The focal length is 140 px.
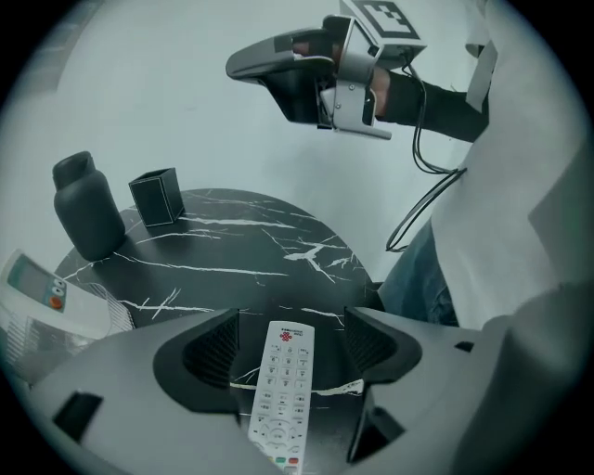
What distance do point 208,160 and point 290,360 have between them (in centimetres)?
59.5

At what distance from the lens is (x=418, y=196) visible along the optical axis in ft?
1.888

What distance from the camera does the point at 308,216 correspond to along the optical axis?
38.8 cm

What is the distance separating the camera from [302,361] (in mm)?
111

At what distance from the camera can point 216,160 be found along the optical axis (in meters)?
0.424

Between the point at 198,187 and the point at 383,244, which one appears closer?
the point at 198,187

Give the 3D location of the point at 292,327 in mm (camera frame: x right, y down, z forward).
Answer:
(-5, 95, 139)

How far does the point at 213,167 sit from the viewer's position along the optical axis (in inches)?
17.16

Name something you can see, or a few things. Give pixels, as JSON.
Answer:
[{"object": "white remote control", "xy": [281, 391]}]

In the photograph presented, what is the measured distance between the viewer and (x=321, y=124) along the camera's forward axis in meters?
0.144

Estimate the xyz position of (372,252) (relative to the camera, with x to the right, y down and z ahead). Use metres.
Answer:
(0.444, 0.078, 0.768)

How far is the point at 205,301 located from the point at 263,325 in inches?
3.36

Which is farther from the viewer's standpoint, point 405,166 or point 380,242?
point 380,242

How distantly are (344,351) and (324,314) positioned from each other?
0.176 feet

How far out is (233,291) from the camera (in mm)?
183

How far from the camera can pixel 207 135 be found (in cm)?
36.5

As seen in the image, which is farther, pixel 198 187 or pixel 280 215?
pixel 198 187

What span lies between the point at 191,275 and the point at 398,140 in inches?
30.20
